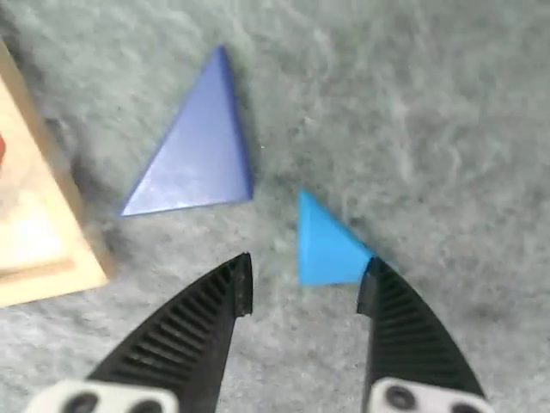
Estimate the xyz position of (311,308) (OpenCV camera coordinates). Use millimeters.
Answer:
(16, 42, 156)

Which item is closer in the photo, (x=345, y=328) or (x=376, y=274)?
(x=376, y=274)

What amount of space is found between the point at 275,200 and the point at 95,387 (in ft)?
0.27

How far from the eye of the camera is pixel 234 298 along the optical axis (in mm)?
115

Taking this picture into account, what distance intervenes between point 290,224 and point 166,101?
0.06m

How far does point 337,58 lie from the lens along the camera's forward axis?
4.65 inches

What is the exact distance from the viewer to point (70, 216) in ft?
0.44

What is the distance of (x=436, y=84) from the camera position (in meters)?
0.12

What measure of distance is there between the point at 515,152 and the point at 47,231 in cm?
16.6

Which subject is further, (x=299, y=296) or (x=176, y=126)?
(x=299, y=296)

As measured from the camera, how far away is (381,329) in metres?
0.09

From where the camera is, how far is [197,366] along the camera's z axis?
0.09 m

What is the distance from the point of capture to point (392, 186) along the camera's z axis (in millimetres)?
134

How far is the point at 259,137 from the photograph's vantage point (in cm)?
13.0

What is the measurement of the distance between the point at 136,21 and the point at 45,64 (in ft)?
0.11

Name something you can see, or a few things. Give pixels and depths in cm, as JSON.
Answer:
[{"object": "light blue triangle", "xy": [326, 237], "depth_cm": 13.1}, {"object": "dark blue triangle", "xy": [196, 146], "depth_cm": 12.5}]

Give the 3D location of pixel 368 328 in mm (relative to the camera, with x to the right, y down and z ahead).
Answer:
(40, 51, 158)

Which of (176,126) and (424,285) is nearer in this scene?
(176,126)
